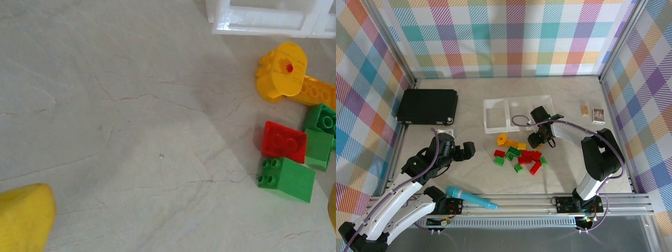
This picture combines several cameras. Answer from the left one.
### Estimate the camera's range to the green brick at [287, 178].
Looks like 25.4 cm.

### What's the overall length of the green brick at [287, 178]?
It's about 5.0 cm long.

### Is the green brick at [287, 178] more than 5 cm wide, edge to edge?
No

